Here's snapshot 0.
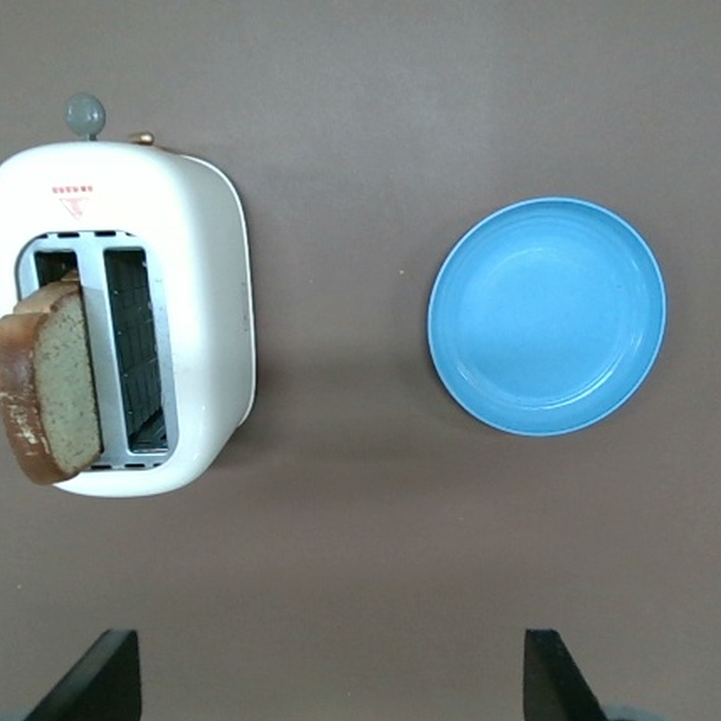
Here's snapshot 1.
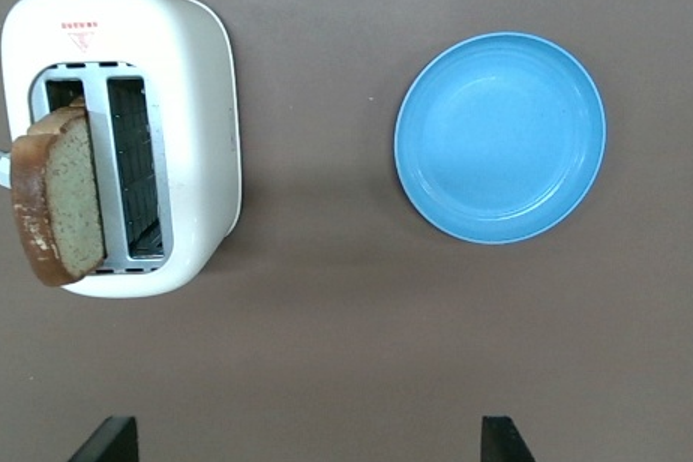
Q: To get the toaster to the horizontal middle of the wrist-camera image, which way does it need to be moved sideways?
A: Right
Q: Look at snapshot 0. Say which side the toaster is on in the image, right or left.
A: Left
